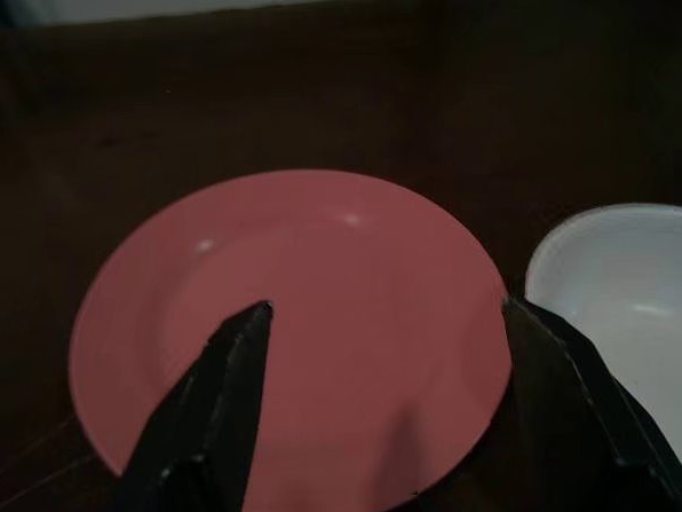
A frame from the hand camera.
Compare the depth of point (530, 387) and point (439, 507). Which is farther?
Point (439, 507)
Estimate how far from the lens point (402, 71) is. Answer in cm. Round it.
45 cm
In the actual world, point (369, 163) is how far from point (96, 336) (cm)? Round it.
21 cm
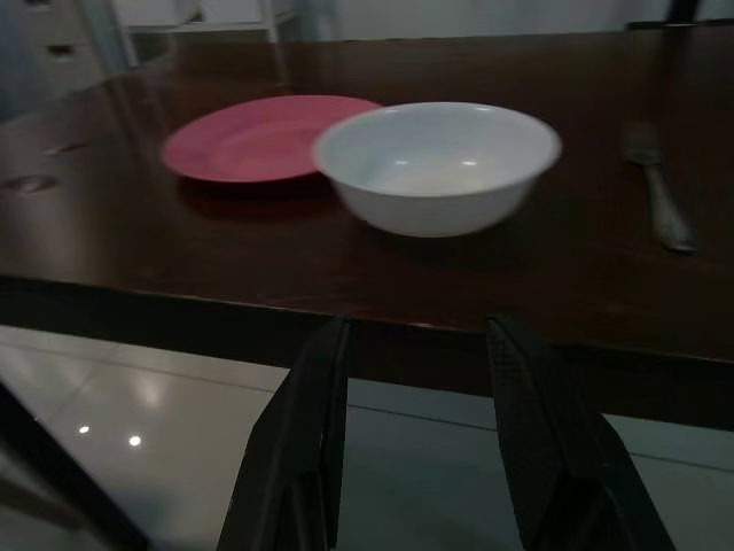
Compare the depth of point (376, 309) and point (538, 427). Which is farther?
Point (376, 309)
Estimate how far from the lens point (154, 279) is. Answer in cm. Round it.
29 cm
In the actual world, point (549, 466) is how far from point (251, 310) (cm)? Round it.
22 cm
